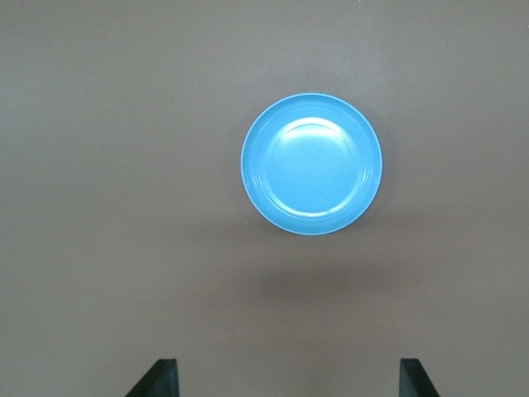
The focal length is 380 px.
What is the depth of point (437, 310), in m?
0.59
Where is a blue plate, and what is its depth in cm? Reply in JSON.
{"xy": [312, 164], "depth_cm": 53.8}
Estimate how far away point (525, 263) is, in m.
0.57
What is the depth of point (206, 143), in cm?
54.1
